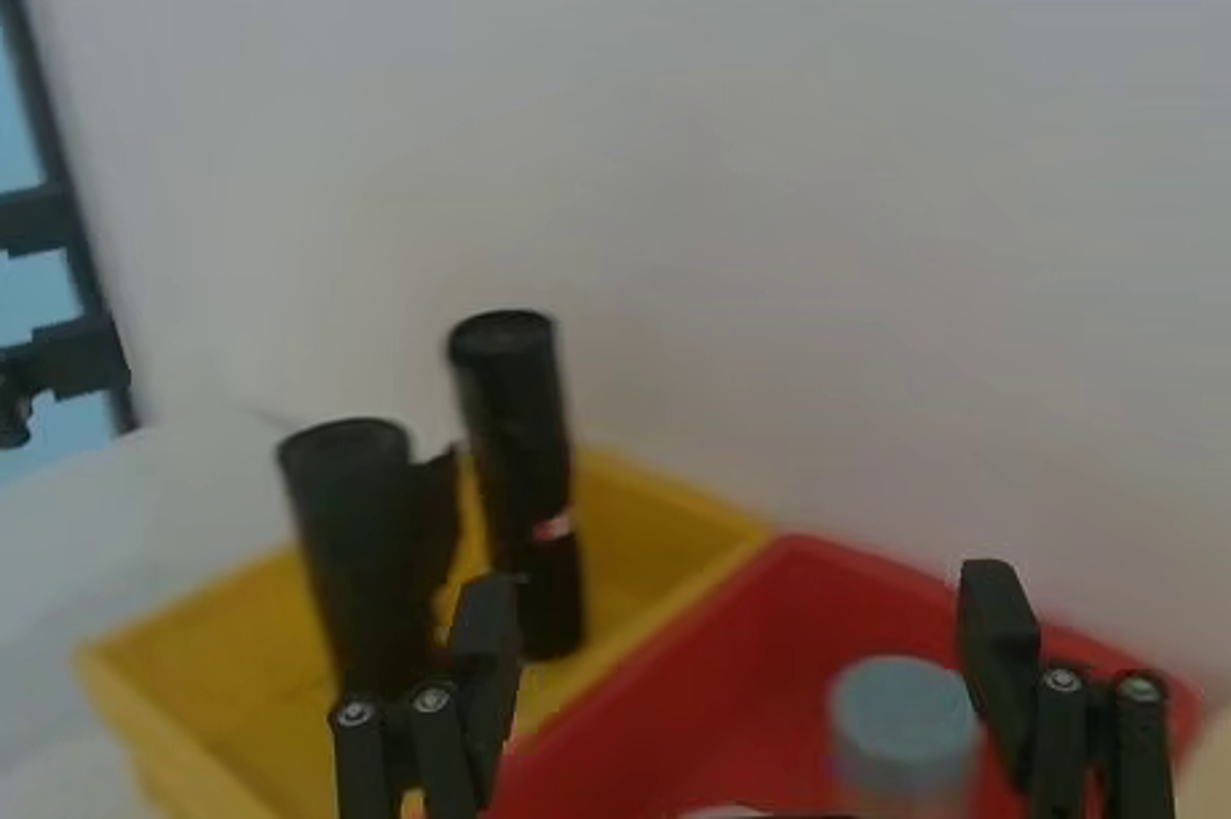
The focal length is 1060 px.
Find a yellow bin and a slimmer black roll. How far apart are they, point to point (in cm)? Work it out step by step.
Yellow bin: at (194, 670), depth ≈ 44.1 cm
Slimmer black roll: at (507, 464), depth ≈ 44.4 cm
Difference across the image ≈ 15.9 cm
Depth difference = 44.4 - 44.1 = 0.3 cm
Distance = √(difference across the image² + depth difference²) = √(15.9² + 0.3²) = 15.9 cm
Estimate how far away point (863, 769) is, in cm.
32.9
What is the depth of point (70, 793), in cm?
42.1
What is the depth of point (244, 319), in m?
0.713
